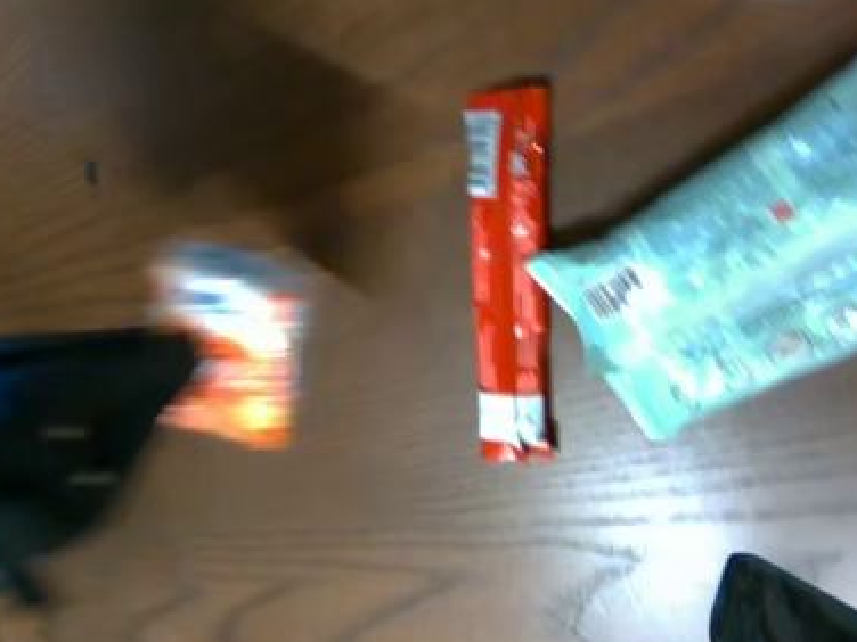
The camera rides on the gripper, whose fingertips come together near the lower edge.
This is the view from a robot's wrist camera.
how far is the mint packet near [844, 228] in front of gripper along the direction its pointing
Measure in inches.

Roughly 5.8in.

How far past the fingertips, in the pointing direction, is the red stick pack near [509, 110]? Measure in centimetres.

Roughly 22.3cm.

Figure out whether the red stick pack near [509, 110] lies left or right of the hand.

Right.

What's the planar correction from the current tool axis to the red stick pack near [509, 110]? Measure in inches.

Right by 2.6in; up by 1.5in.

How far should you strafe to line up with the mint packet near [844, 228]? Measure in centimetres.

Right by 15.4cm.

